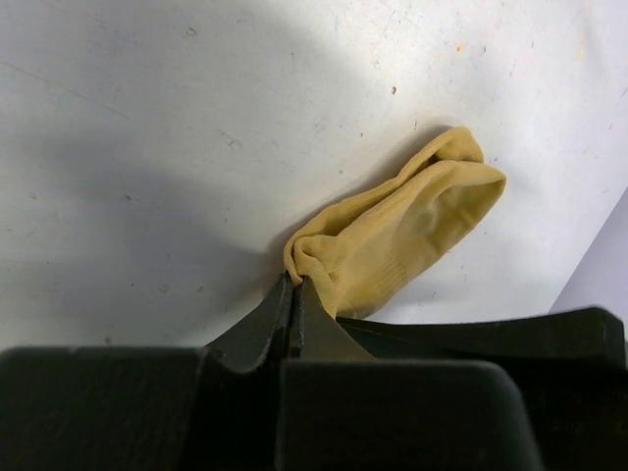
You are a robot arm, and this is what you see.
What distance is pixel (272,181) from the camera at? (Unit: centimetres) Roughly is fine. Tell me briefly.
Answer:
The distance between the lens and pixel (272,181) is 14 centimetres.
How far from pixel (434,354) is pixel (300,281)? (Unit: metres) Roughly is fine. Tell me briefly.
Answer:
As the crow flies, pixel (300,281) to pixel (434,354) is 0.06 metres.
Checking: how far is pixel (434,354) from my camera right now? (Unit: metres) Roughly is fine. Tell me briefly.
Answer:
The range from the camera to pixel (434,354) is 0.15 metres.
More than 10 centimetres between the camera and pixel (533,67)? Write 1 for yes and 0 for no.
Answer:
1
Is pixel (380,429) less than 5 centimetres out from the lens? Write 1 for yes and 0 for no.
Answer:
1
